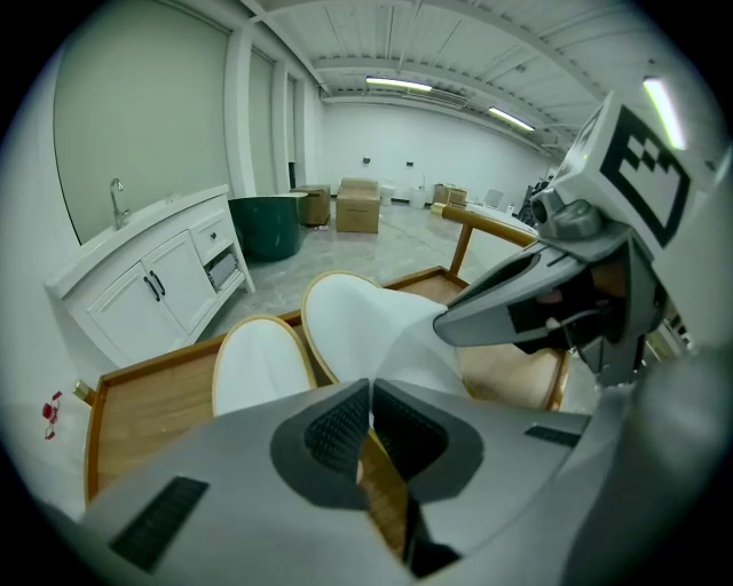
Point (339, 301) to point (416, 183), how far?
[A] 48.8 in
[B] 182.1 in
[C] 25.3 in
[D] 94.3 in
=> [B]
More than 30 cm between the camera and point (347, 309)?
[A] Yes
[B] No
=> [B]
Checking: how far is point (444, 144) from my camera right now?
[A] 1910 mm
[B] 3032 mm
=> [B]
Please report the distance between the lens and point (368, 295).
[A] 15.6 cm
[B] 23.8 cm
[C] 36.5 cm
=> [A]
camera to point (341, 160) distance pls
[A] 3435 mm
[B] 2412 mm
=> [A]
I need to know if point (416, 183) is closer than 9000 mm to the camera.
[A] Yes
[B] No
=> [A]
